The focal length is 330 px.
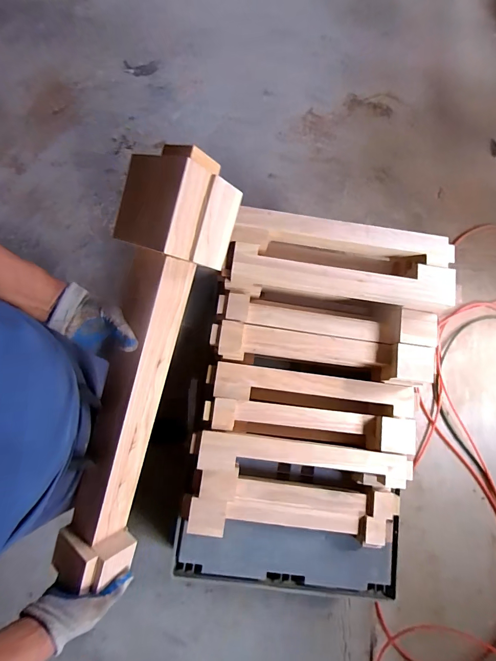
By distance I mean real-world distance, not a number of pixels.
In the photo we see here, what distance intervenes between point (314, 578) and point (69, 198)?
1.825m

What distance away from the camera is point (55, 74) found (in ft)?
5.486

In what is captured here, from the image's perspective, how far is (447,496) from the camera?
132.5cm

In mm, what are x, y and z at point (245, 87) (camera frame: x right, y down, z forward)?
(-12, -1264, 1727)

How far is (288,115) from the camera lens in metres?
1.707

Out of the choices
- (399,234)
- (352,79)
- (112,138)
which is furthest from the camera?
(352,79)

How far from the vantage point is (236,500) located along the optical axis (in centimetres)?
110.4

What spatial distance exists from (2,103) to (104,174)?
65.2 centimetres

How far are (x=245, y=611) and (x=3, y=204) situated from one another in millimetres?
1884

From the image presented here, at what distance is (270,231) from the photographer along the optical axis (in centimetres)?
98.8

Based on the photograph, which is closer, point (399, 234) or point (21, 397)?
point (21, 397)

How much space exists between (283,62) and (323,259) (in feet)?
4.573

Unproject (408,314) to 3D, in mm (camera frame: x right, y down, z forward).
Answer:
(502, -50, 1043)

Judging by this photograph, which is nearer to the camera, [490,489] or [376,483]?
[376,483]

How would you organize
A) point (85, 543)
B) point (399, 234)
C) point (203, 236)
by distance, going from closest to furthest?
point (203, 236), point (85, 543), point (399, 234)

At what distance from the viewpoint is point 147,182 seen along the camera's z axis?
1.396 ft

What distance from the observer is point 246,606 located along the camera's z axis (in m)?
1.193

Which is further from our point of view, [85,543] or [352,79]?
[352,79]

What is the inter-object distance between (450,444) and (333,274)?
3.172 feet

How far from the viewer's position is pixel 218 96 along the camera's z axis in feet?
5.622

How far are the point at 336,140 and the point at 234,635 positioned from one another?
7.017 feet

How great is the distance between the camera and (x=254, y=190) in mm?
1634

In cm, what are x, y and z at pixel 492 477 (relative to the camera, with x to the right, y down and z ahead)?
(100.6, 60.6, 137.2)
